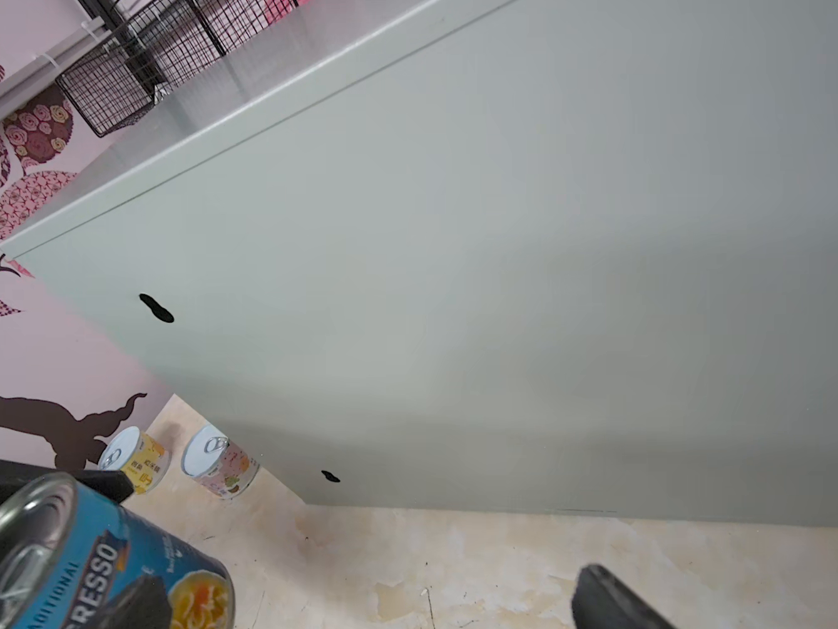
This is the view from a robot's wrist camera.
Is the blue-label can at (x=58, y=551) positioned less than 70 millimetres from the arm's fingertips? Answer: nope
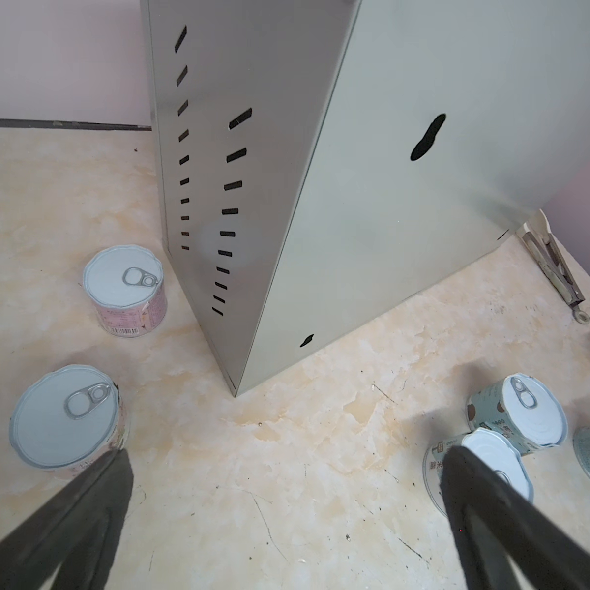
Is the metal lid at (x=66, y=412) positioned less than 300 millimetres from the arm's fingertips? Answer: yep
